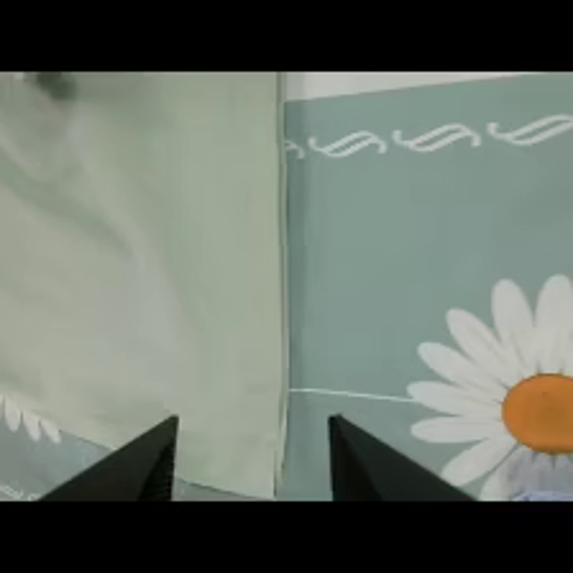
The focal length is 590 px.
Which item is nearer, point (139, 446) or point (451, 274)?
point (139, 446)

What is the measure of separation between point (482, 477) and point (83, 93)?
263 mm

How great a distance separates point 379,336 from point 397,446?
0.191 feet

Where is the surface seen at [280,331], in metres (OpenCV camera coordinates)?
(0.016, 0.006, 0.290)

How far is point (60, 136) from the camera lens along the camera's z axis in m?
0.301

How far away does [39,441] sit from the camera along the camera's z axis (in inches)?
16.35

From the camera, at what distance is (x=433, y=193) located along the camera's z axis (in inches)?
9.23

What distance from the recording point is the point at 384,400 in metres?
0.279

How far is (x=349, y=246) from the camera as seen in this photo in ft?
0.847

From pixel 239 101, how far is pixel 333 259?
0.080 metres

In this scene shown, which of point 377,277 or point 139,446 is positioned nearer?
point 139,446

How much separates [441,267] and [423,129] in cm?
5.6

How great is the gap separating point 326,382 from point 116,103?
0.168m

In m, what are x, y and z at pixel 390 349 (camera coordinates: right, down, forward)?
(0.065, 0.014, 0.268)

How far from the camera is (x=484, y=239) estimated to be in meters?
0.232

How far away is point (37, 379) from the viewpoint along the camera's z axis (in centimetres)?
38.6

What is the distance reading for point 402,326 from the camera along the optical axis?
0.857 feet

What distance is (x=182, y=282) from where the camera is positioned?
0.304 m

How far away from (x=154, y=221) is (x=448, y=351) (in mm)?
155

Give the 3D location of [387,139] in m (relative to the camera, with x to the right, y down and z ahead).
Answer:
(0.055, -0.072, 0.234)
